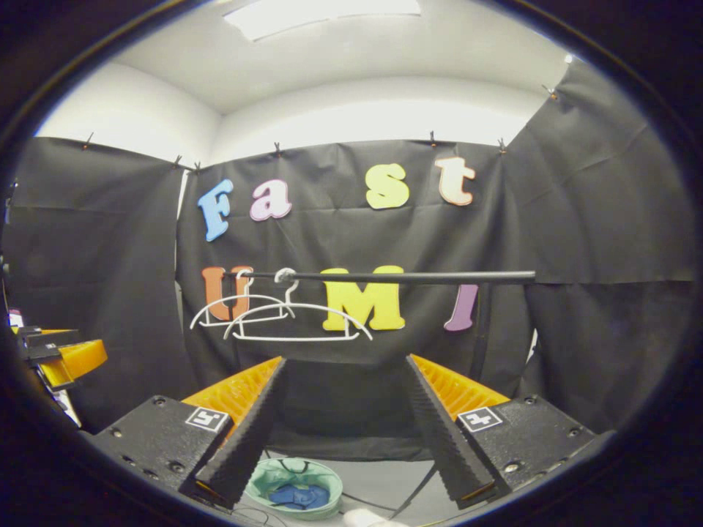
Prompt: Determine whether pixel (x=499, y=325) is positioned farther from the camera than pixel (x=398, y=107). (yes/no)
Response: no

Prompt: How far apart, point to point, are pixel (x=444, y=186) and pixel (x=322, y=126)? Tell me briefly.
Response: Looks like 108.1 cm.

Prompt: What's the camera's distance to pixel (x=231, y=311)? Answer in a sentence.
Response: I'd estimate 94.0 cm.

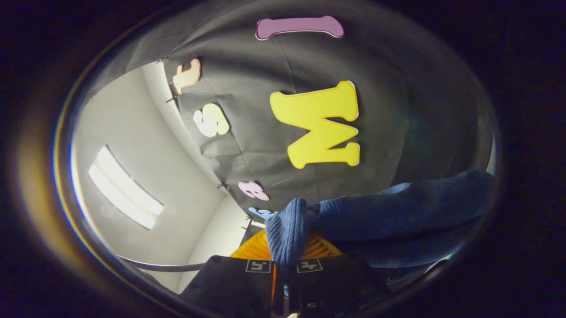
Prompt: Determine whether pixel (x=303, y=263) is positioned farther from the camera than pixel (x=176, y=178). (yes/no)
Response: no

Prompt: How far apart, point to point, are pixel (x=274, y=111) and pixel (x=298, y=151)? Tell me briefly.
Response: Looks like 20.1 cm.

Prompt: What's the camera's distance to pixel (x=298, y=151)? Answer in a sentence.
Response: I'd estimate 56.3 cm.

